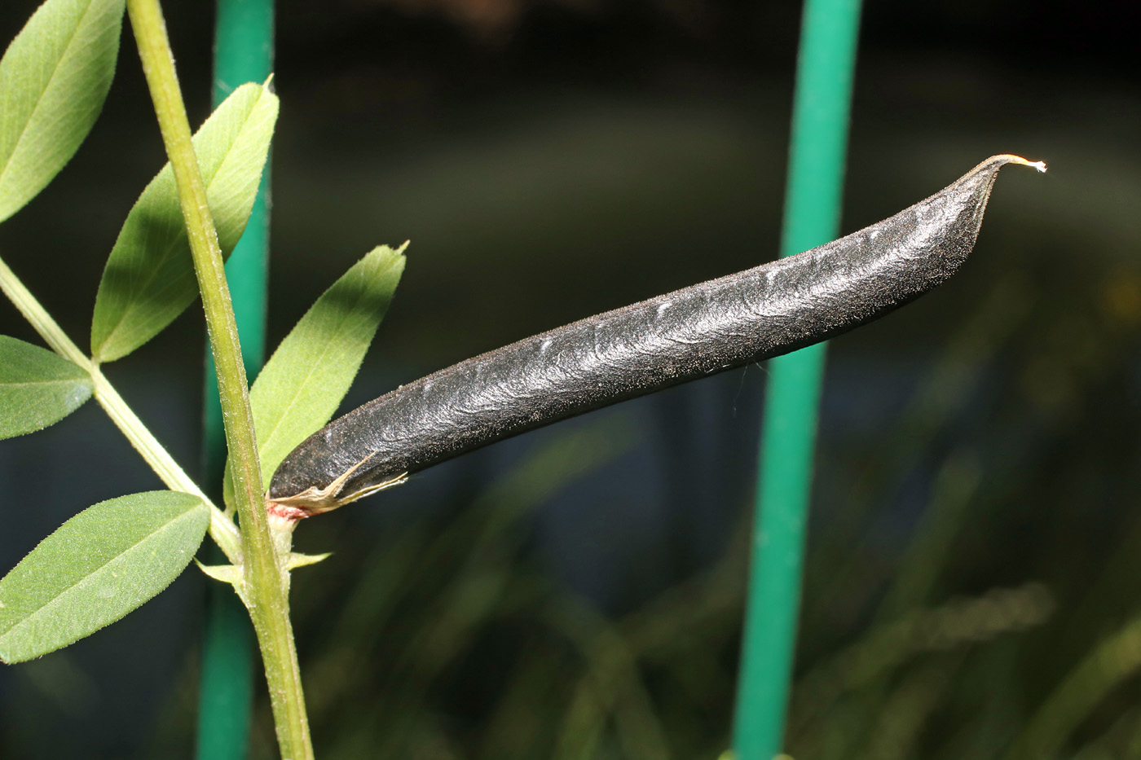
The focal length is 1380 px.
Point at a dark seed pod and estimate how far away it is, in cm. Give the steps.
Location: (640, 349)
Edge pixels: (270, 492), (1040, 167)
Apparent size = √((1040 - 270)² + (492 - 167)²) = 836 px
Physical size ≈ 4.9 cm
Distance = focal length · physical size / apparent size = 1380 · 4.9 / 836 = 8.1 cm
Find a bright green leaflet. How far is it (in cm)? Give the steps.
Location: (162, 230)
Edge pixels: (96, 361), (270, 91)
Apparent size = √((270 - 96)² + (361 - 91)²) = 321 px
Physical size ≈ 2.2 cm
Distance = focal length · physical size / apparent size = 1380 · 2.2 / 321 = 9.5 cm
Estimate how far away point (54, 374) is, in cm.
9.3
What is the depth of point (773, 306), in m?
0.08
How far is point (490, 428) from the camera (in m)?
0.08
